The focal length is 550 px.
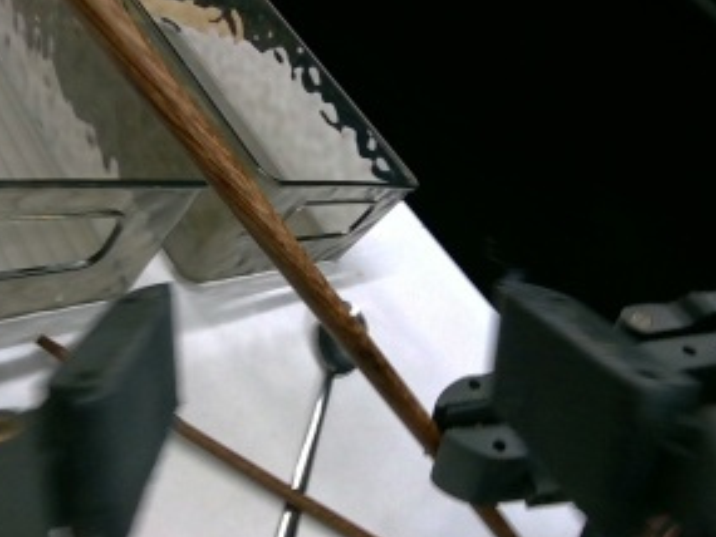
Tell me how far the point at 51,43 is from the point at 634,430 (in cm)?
29.6

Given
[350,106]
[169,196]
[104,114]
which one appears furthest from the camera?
[350,106]

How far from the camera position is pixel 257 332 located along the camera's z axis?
0.28m

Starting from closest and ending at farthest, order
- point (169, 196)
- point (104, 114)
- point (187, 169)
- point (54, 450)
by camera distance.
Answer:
point (54, 450)
point (169, 196)
point (187, 169)
point (104, 114)

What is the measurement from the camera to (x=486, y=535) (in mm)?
302

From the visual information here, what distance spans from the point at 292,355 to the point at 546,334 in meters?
0.22

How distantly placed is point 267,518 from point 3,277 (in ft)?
0.45

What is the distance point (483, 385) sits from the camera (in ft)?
0.46

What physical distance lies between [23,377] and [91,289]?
44 mm

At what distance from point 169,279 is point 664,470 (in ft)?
0.77

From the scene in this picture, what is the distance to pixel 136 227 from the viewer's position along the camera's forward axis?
0.19 metres

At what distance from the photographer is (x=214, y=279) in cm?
27.9

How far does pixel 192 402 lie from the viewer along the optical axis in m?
0.23

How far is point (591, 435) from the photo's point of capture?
0.08 meters

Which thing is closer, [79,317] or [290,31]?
[79,317]

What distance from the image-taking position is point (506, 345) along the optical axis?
94 millimetres

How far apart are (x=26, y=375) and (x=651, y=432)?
19.4cm

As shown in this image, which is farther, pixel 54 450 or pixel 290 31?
pixel 290 31

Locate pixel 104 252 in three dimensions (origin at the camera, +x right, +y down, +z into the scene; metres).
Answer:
(-0.095, -0.006, 0.194)

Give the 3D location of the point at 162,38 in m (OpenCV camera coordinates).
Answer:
(-0.093, -0.109, 0.252)

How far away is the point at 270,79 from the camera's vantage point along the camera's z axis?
0.41 metres

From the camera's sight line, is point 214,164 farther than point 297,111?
No

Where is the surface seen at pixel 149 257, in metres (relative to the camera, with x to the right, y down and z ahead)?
(-0.088, -0.005, 0.221)
